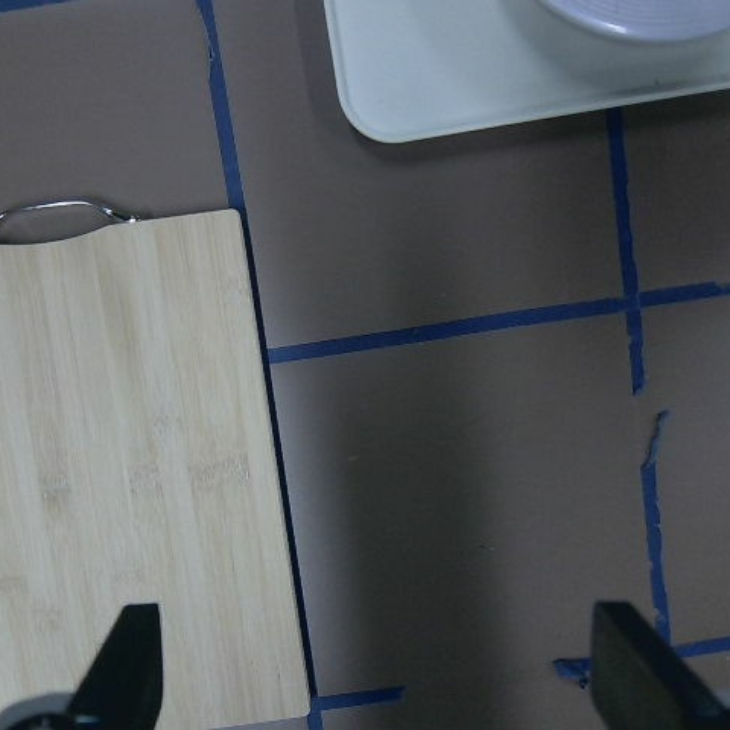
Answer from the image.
the white round plate at pixel (x=685, y=23) lateral side relative to the gripper:
right
in-hand camera vertical offset from the gripper's centerline to the white round plate at pixel (x=685, y=23):
up: 23 cm
forward distance from fingertips along the tool axis to the white round plate at pixel (x=685, y=23):
28 cm
